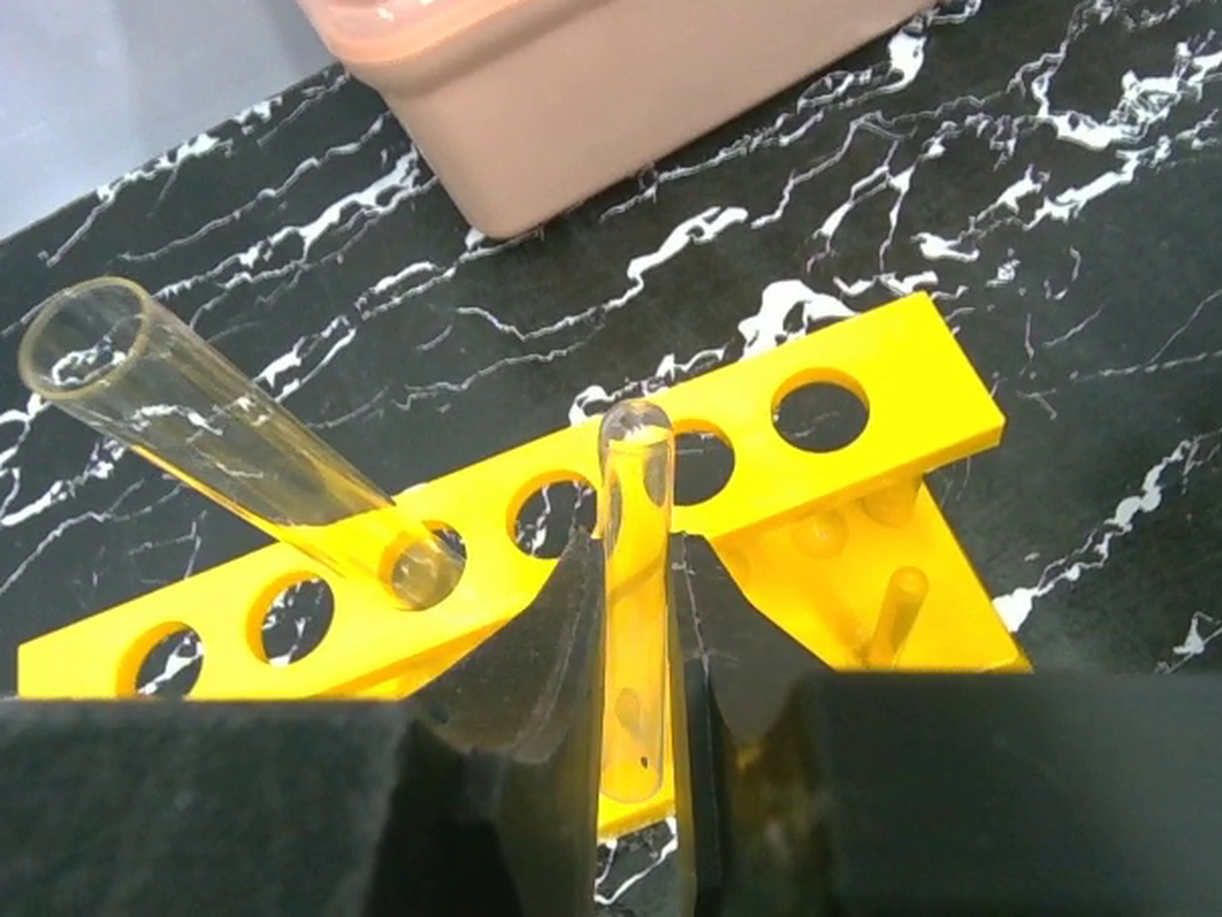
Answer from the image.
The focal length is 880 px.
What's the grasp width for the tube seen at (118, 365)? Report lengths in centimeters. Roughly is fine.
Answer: 2 cm
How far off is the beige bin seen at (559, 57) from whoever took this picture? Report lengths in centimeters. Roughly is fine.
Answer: 28 cm
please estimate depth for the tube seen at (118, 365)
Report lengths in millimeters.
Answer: 108 mm
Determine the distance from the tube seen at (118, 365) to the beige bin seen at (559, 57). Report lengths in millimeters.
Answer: 212 mm
